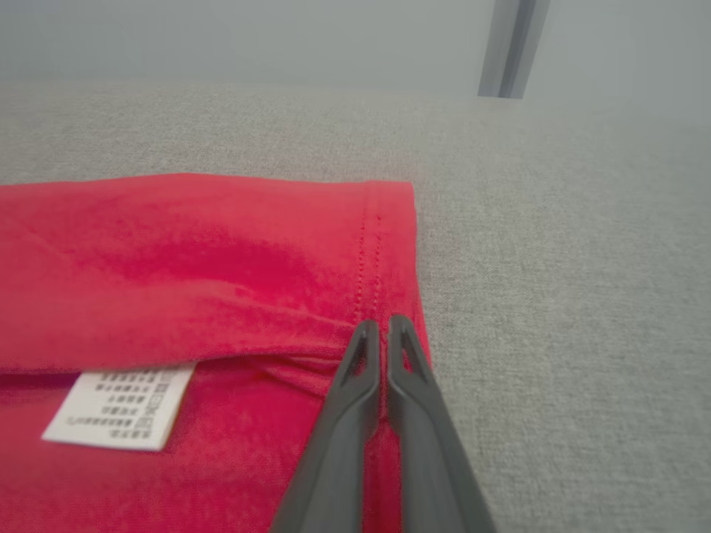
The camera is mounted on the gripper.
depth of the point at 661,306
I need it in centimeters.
In this image, the depth of the point at 661,306 is roughly 12.1 centimeters.
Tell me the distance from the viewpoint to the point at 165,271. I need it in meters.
The point at 165,271 appears at a camera distance of 0.112 meters.
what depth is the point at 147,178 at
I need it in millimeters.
From the viewpoint of this photo, the point at 147,178 is 136 millimeters away.
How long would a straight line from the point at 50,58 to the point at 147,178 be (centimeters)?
In the real scene, the point at 50,58 and the point at 147,178 are separated by 66.2 centimeters, point to point.
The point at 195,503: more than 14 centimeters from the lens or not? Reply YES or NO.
NO
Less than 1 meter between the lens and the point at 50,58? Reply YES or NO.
YES
